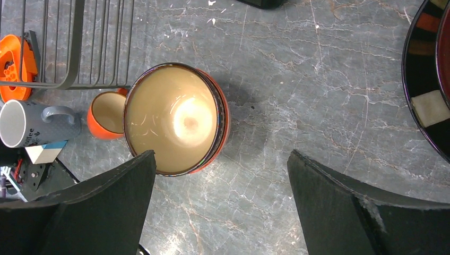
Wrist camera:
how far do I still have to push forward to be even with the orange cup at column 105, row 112 ~13.1 cm.
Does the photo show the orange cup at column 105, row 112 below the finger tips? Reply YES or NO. NO.
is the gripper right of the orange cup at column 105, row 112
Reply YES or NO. YES.
